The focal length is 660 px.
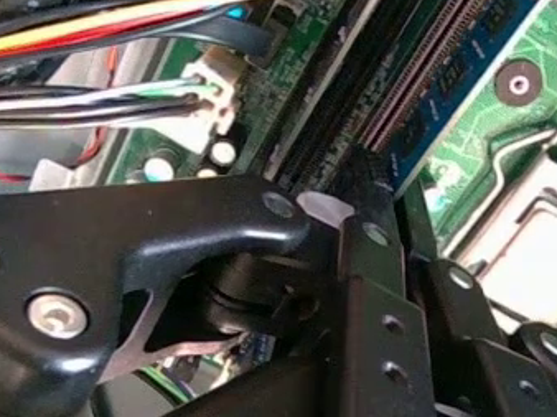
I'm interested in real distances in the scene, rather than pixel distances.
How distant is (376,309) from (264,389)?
0.023m

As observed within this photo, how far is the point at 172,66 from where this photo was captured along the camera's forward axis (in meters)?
0.174

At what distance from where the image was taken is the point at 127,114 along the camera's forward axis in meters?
0.137

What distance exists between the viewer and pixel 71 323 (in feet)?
0.245

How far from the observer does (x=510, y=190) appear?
0.568ft

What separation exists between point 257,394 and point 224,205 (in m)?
0.036

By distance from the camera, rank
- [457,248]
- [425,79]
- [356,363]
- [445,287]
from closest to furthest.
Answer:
[356,363] < [445,287] < [425,79] < [457,248]

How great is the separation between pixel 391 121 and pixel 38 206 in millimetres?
97

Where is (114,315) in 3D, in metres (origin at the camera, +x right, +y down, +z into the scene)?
(-0.019, 0.013, 0.079)

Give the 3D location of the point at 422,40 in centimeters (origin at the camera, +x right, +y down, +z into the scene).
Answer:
(3.4, -4.0, 15.5)

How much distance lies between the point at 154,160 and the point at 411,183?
6.8 cm

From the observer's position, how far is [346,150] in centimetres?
16.7

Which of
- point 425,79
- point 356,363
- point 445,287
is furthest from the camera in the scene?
point 425,79

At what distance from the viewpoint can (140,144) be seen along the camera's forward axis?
17.9 cm

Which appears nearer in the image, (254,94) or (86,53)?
(254,94)

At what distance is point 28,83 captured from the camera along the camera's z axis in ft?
0.426

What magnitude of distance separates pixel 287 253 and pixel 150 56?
89mm

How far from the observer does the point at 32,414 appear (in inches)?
2.87

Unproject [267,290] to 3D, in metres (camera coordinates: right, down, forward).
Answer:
(-0.002, 0.014, 0.110)

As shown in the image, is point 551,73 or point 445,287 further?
point 551,73

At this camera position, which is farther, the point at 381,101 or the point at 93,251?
the point at 381,101

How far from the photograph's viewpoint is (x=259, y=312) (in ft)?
0.367
